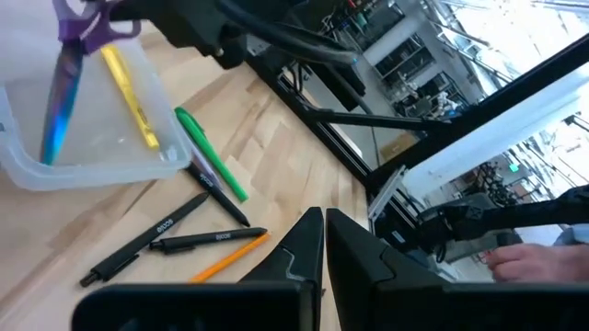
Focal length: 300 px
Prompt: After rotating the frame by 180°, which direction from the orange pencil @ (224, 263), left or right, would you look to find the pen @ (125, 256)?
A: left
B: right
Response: B

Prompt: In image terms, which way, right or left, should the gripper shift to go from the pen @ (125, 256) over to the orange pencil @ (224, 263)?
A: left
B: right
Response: B

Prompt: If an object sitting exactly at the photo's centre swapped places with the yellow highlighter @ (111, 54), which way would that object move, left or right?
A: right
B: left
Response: B

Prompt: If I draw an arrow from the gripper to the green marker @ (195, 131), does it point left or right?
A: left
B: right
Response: A

